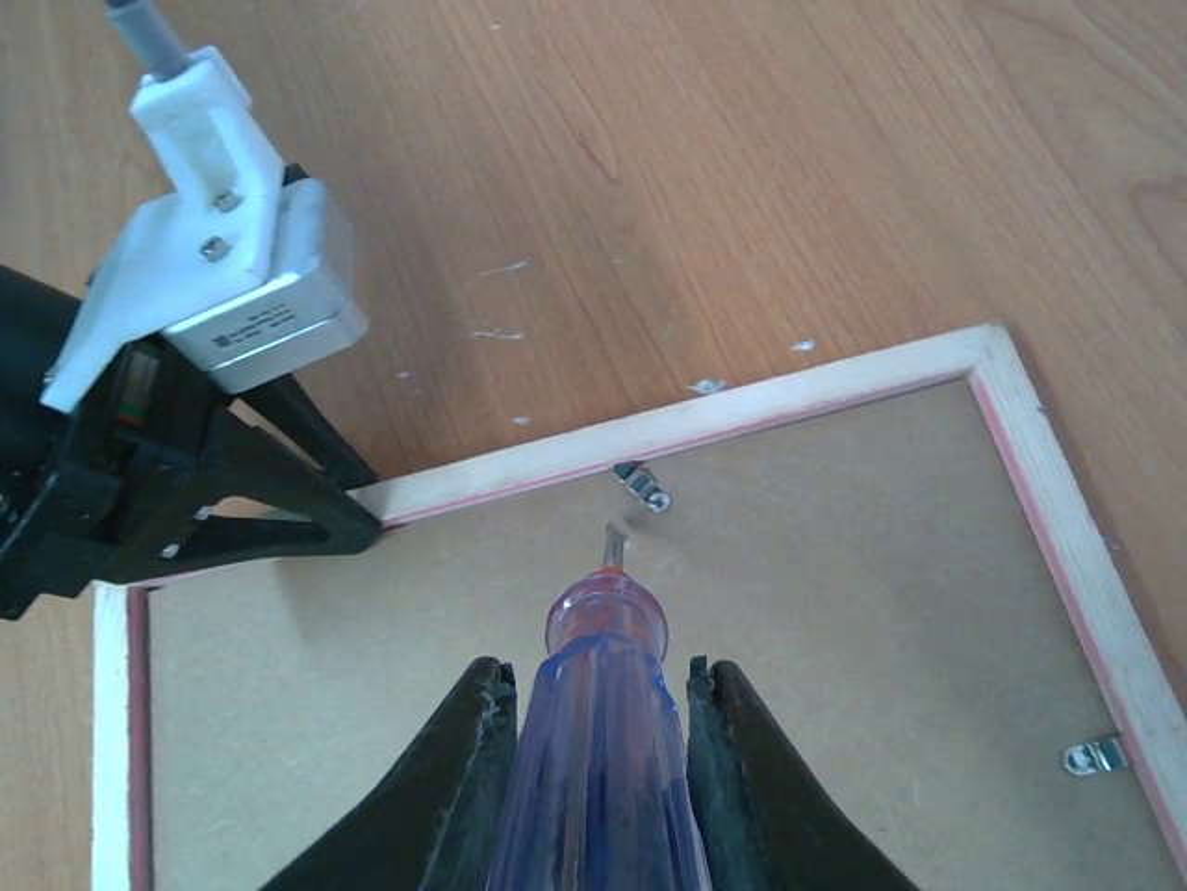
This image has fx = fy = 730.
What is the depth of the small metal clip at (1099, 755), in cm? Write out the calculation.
True size ≈ 1.7 cm
Opposite edges: (1063, 762), (1123, 751)
Apparent size = √((1123 − 1063)² + (762 − 751)²) = 61 px
Distance from the camera = focal length × true size / apparent size = 730 × 1.7 / 61 = 20.3 cm
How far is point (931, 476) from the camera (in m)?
0.238
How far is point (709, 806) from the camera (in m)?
0.071
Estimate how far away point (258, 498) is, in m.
0.209
